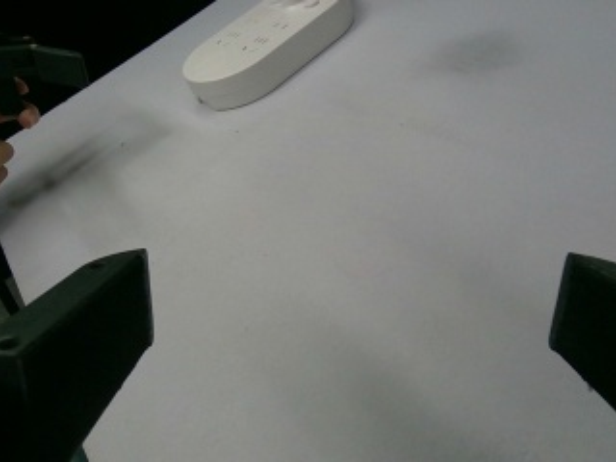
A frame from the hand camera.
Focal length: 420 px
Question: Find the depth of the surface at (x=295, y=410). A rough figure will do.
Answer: Approx. 18 cm

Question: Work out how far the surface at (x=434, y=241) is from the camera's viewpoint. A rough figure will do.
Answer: Approx. 21 cm

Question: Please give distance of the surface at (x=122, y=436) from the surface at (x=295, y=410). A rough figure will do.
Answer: Approx. 9 cm

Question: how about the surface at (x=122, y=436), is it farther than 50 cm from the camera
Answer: Nope

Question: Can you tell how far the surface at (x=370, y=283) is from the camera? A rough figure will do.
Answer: Approx. 21 cm

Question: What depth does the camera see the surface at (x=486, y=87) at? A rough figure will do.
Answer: Approx. 27 cm

